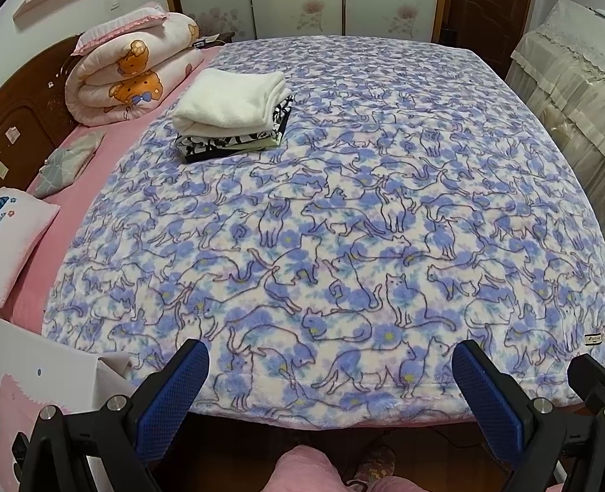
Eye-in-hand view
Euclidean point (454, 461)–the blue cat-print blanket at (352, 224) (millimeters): 944
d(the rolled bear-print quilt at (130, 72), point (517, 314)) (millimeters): 1477
